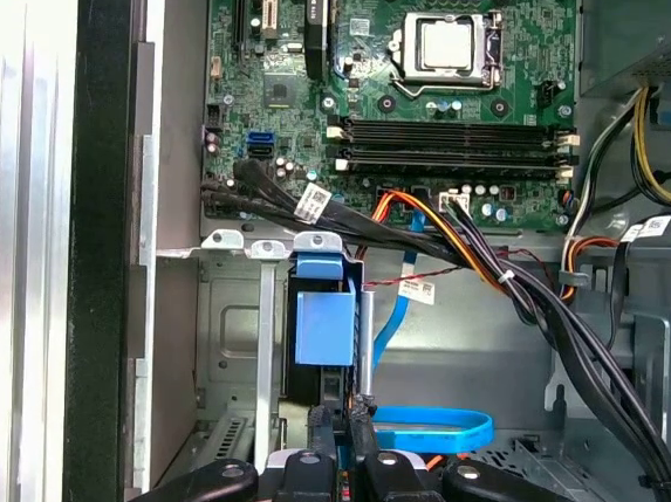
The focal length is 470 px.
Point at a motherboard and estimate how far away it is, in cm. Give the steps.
Position in the image: (370, 76)
Endpoints: (208, 93), (574, 95)
Size in pixels = sqrt((574 - 208)^2 + (95 - 93)^2) = 366 px
Physical size: about 24.3 cm
Distance = focal length * physical size / size in pixels = 470 * 24.3 / 366 = 31.2 cm
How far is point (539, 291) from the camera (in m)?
0.245
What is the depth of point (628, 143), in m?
0.308
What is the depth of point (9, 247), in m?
0.329
